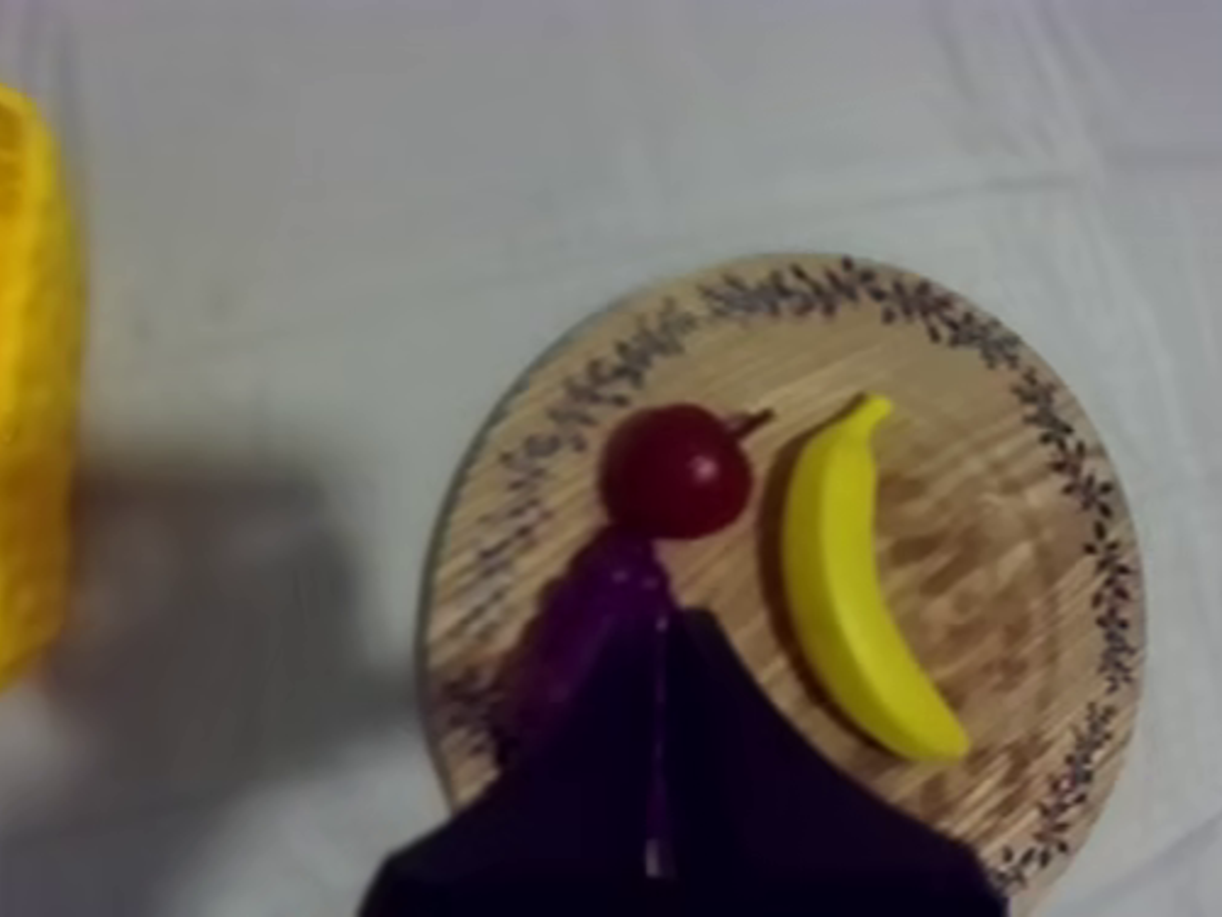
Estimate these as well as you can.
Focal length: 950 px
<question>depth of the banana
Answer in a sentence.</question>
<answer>Its depth is about 13.8 inches.</answer>
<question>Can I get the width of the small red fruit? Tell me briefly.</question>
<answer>2.2 inches, roughly.</answer>
